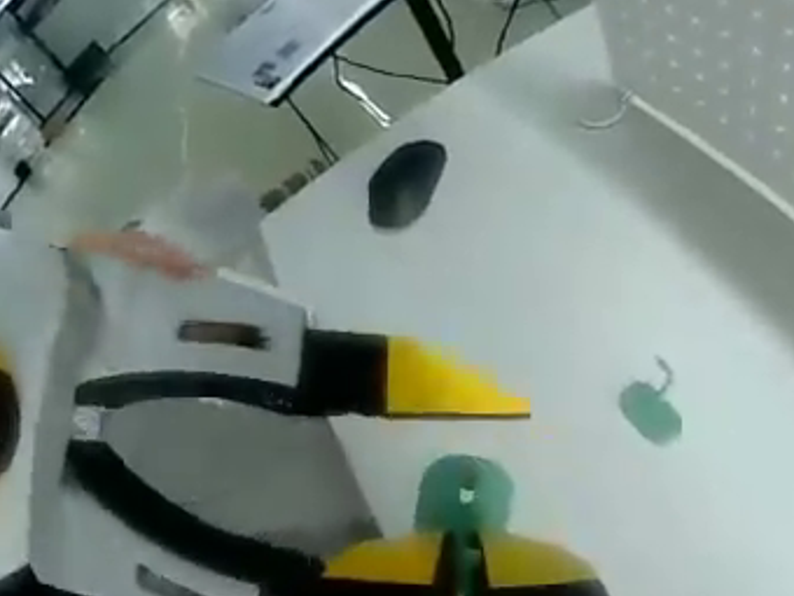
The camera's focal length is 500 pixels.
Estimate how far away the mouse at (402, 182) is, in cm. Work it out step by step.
Physical size ≈ 5.9 cm
Endpoints: (375, 169), (430, 196)
Size in the image = √((430 - 375)² + (196 - 169)²) = 61 px
Depth = focal length × physical size / size in the image = 500 × 5.9 / 61 = 48.4 cm
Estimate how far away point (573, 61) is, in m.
0.489
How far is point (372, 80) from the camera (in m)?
2.207
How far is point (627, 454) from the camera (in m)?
0.285
